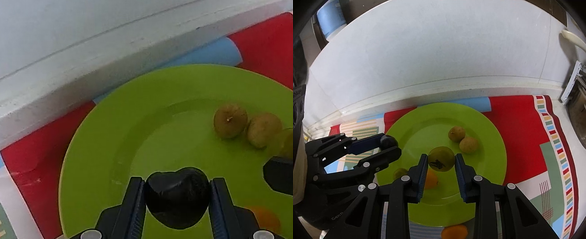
Which is more close to camera, the dark plum at <178, 201> or the green plate at <100, 143>? Answer: dark plum
Quick one: depth of point <226, 147> in inches? Answer: 8.1
Give an estimate of the distance between point <276, 142> and the dark plum at <178, 201>. (Unit: inches) Answer: 2.8
Say which is more distant from the camera: point <62, 36> or point <276, 142>. Answer: point <62, 36>
Which has the lower depth value, point <290, 62> or point <192, 211>? Answer: point <192, 211>
